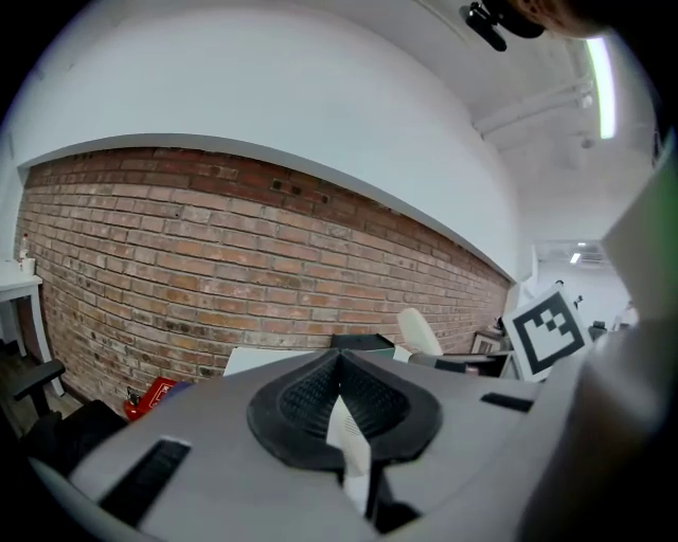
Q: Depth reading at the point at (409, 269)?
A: Around 82.5 centimeters
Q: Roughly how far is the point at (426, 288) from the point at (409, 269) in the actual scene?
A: Around 19.8 centimeters
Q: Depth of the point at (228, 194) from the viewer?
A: Around 47.8 centimeters
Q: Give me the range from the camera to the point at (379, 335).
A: Around 73.1 centimeters
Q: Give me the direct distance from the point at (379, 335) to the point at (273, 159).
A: Around 85.5 centimeters
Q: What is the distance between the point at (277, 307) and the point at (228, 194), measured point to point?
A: Around 45.9 centimeters
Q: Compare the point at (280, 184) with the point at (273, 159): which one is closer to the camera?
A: The point at (273, 159)
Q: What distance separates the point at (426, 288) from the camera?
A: Around 89.4 centimeters
